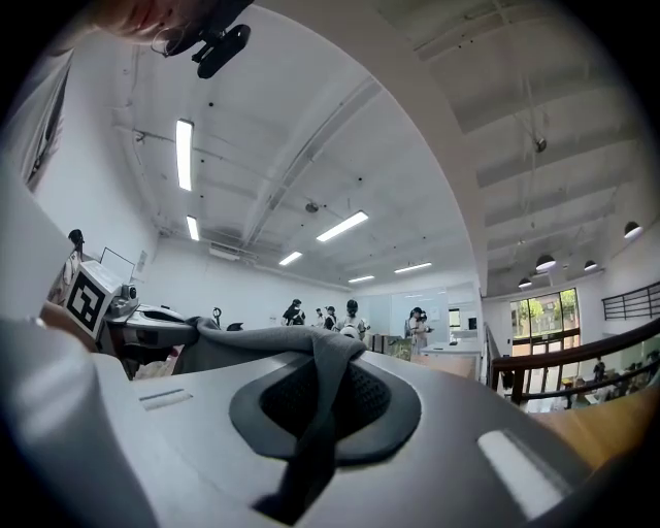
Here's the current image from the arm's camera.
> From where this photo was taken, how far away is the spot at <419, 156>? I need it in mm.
1970 millimeters
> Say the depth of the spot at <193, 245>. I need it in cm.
406.5 centimeters
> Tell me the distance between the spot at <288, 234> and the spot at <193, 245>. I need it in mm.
3227 millimeters
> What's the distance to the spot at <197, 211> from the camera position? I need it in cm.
317.8 centimeters
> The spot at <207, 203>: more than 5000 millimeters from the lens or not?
no
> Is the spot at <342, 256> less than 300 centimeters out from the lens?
no
